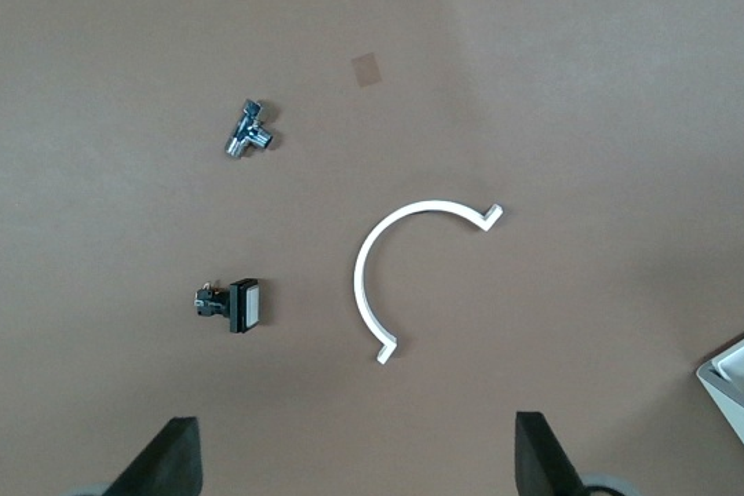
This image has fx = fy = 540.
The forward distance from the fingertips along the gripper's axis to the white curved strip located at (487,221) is 14.6 in.
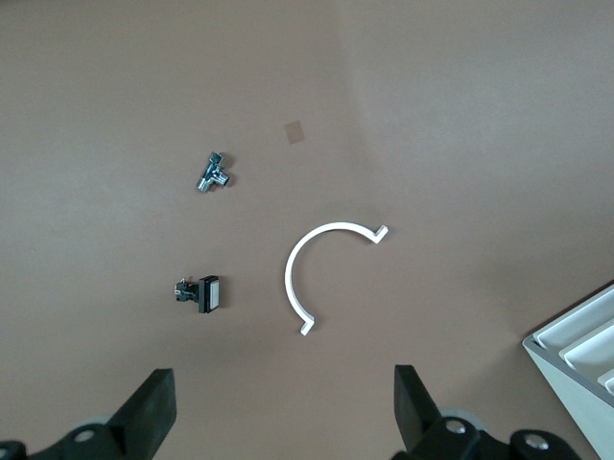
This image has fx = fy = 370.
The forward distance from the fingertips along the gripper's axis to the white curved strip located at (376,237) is 14.6 in.
